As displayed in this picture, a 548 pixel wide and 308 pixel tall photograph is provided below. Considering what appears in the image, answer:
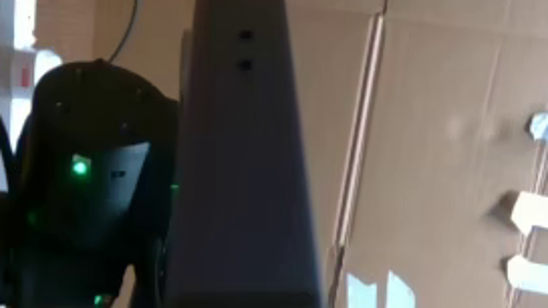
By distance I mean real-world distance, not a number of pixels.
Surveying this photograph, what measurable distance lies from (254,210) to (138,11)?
0.981m

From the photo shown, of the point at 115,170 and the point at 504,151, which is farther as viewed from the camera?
the point at 504,151

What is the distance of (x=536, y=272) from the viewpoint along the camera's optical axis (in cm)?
111.7

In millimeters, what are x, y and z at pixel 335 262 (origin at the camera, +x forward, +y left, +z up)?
(1097, -102, -183)

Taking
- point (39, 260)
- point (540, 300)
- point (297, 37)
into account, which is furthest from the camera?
point (540, 300)

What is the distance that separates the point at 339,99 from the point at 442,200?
0.238 metres

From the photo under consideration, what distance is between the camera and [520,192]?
1078 mm

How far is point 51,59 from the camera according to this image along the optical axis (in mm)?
650

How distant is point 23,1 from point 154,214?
42.1 centimetres

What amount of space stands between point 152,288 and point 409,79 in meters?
0.810

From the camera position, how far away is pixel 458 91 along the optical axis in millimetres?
1043

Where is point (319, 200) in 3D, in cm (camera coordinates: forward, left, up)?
(107.3, -7.3, -7.6)

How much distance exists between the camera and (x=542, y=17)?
102.4cm

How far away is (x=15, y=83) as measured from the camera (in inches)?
24.67

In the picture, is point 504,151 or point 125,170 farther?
point 504,151

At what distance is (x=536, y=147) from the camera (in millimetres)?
1064

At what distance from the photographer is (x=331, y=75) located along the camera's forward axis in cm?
103.4

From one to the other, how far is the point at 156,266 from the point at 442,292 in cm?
90.8

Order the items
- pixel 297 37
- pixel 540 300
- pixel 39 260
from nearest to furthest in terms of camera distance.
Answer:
pixel 39 260 < pixel 297 37 < pixel 540 300

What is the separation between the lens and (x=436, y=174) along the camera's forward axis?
1.069 m

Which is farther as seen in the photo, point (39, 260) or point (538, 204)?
point (538, 204)

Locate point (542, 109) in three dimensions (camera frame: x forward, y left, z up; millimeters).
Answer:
(1052, -424, 69)

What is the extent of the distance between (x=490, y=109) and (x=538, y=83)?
84 millimetres
